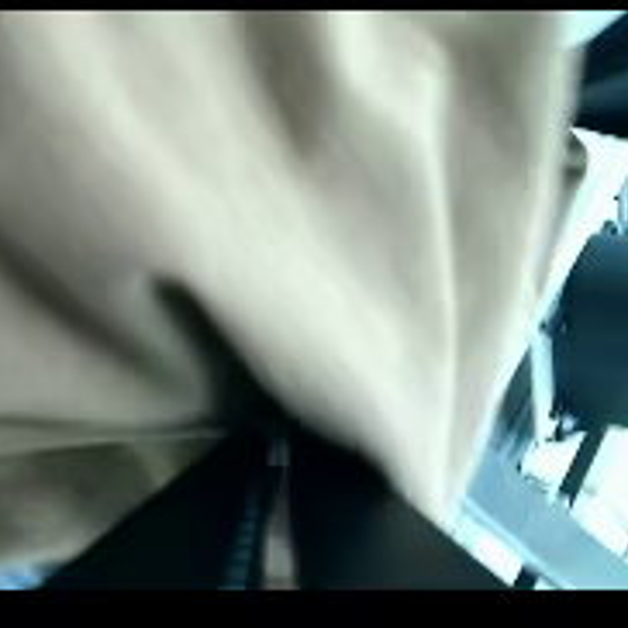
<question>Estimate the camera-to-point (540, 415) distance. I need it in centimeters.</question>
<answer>58.9cm</answer>
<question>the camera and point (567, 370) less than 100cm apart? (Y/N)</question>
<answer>Y</answer>
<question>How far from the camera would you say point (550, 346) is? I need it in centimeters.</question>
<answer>55.3cm</answer>
